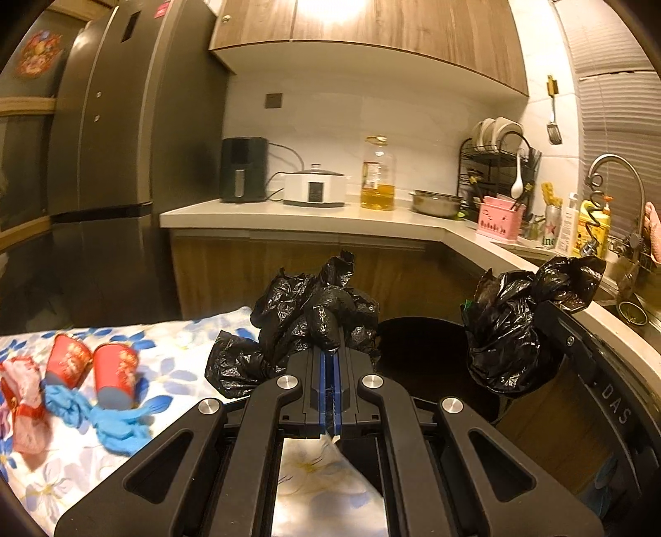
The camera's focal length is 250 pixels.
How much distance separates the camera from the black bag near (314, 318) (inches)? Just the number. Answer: 4.2
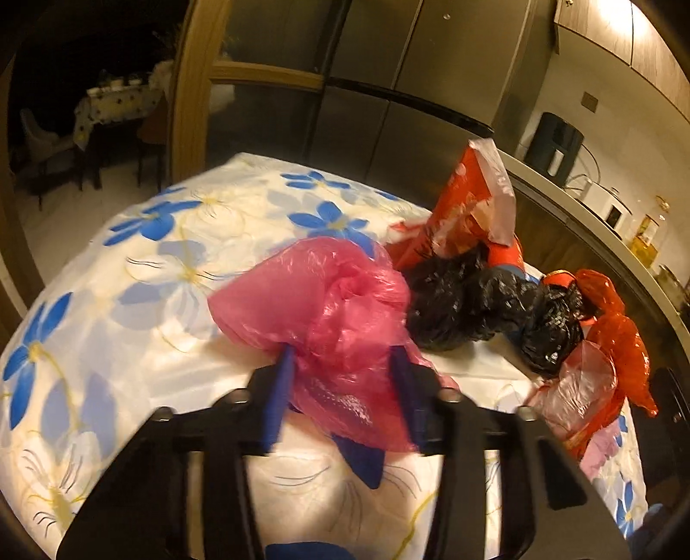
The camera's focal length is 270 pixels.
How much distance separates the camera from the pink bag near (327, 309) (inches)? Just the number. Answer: 4.1
